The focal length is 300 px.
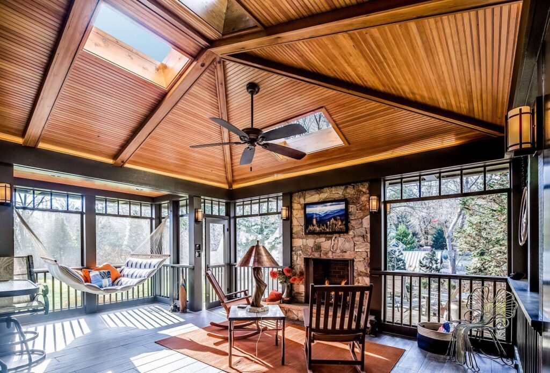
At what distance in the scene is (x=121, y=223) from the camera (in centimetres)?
741

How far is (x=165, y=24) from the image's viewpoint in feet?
10.9

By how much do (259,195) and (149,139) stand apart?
2661mm

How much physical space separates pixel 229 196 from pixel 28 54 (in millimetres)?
4740

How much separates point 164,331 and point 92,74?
4.17 m

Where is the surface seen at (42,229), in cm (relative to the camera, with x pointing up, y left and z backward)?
(-89, 478, -616)

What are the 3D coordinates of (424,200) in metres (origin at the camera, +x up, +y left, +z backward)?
(-0.22, -2.44, -4.88)

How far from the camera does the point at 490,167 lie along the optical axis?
4.40 metres

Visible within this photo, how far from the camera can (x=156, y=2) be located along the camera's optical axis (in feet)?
9.80

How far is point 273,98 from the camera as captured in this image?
489 centimetres

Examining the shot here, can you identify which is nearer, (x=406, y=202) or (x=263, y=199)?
(x=406, y=202)

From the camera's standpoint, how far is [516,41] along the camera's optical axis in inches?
94.3

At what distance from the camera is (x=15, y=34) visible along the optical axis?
3.19 meters

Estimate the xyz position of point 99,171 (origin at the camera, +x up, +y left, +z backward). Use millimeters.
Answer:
(264, 3032, -5168)

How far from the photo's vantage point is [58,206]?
6.40 meters

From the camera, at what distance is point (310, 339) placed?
3469 mm

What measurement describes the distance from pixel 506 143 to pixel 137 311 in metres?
7.17

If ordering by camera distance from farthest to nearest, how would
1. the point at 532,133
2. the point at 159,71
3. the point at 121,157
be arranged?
the point at 121,157
the point at 159,71
the point at 532,133

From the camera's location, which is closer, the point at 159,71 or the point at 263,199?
the point at 159,71

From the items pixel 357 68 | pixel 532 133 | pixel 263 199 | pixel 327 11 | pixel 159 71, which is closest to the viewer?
pixel 532 133

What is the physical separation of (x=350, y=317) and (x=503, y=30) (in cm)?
313

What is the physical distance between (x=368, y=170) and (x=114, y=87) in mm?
4218

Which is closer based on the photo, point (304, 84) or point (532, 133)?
point (532, 133)
